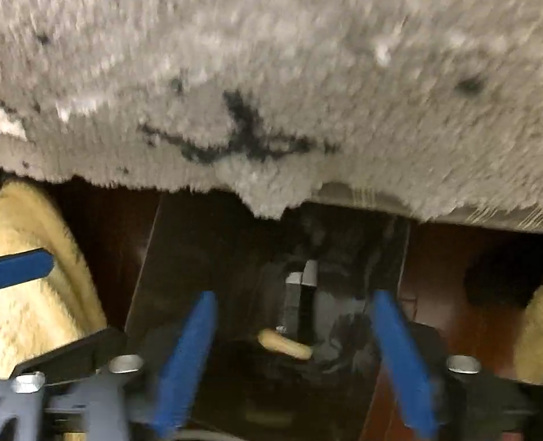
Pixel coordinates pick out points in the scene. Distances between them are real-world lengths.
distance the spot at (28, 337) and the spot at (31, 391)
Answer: The 3D distance between the spot at (28, 337) and the spot at (31, 391) comes to 12.5 inches.
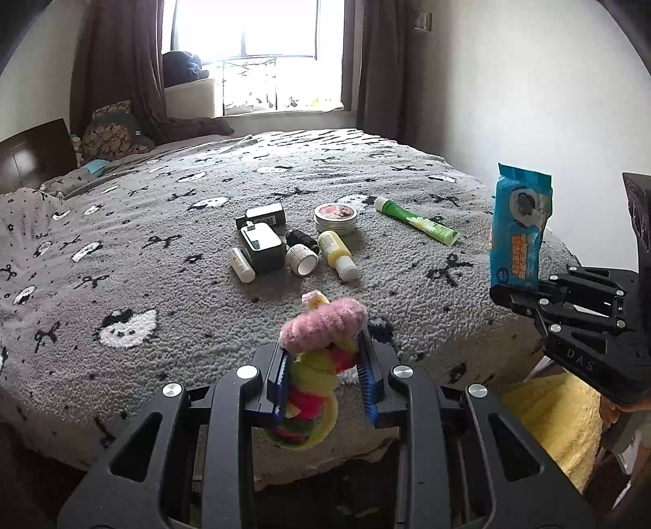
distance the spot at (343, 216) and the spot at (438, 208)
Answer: The 3D distance between the spot at (343, 216) and the spot at (438, 208) comes to 9.4 inches.
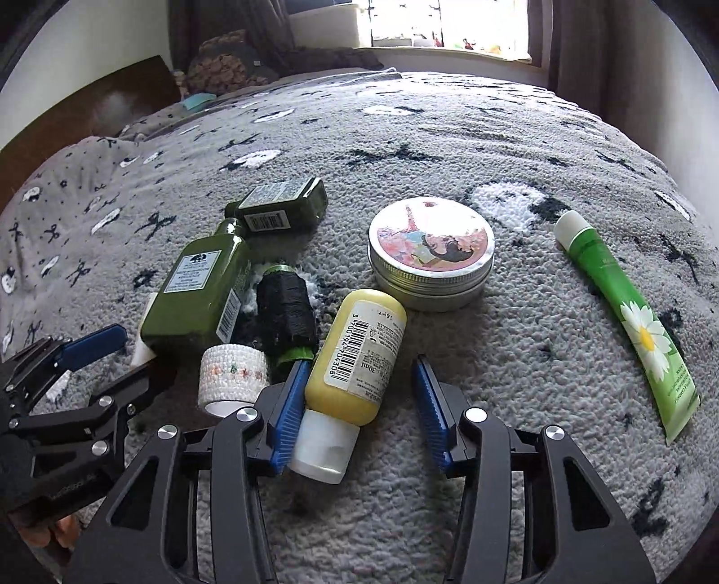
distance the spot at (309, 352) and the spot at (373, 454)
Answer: The 3D distance between the spot at (309, 352) and the spot at (373, 454) comes to 2.0 inches.
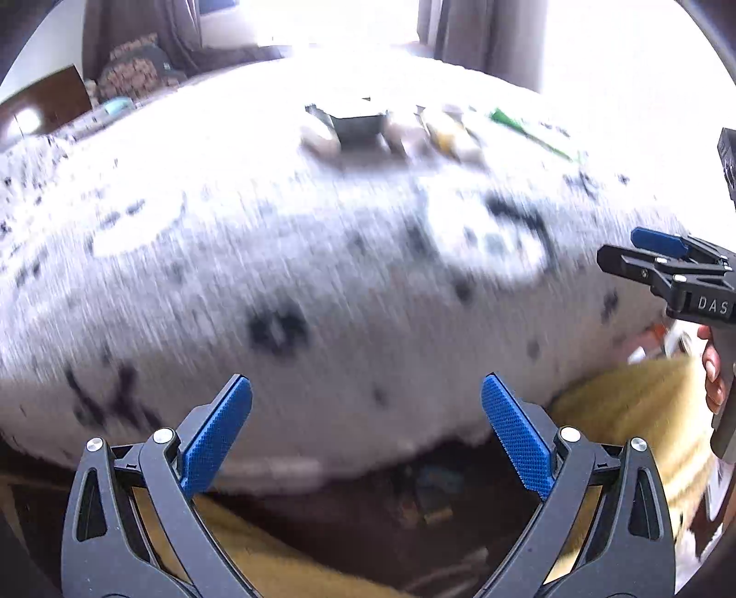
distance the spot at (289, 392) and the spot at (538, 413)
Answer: The 3D distance between the spot at (289, 392) and the spot at (538, 413) comes to 4.2 inches.
